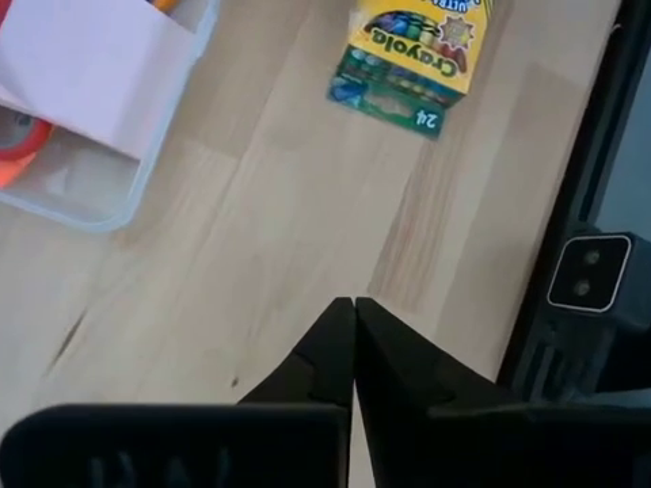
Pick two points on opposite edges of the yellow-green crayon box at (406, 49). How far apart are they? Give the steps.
True size ≈ 7.0 cm
Edges: (353, 31), (472, 72)
Apparent size = √((472 − 353)² + (72 − 31)²) = 126 px
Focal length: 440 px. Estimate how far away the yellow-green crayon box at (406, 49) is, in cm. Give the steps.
Depth = focal length × true size / apparent size = 440 × 7.0 / 126 = 24.4 cm
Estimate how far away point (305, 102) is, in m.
0.263
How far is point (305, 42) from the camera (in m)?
0.266
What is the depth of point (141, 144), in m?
0.229
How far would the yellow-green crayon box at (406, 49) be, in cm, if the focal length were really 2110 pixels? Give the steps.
Depth = focal length × true size / apparent size = 2110 × 7.0 / 126 = 117.2 cm
